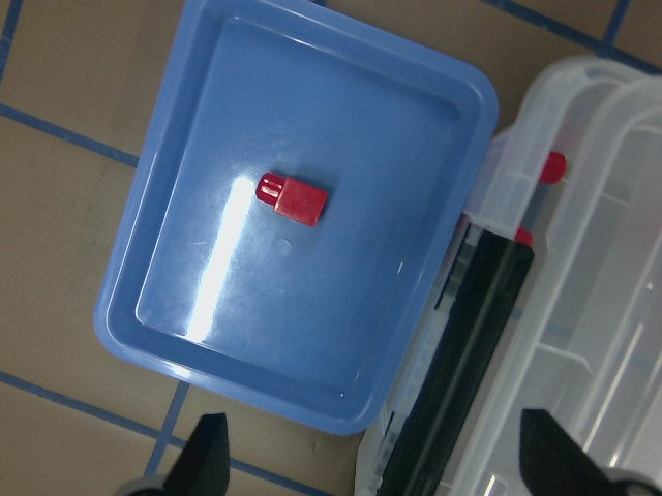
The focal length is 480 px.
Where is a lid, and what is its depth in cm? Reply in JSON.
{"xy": [359, 128], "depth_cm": 41.8}
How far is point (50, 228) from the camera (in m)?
0.431
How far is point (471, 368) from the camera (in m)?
0.268
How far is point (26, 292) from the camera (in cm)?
44.0
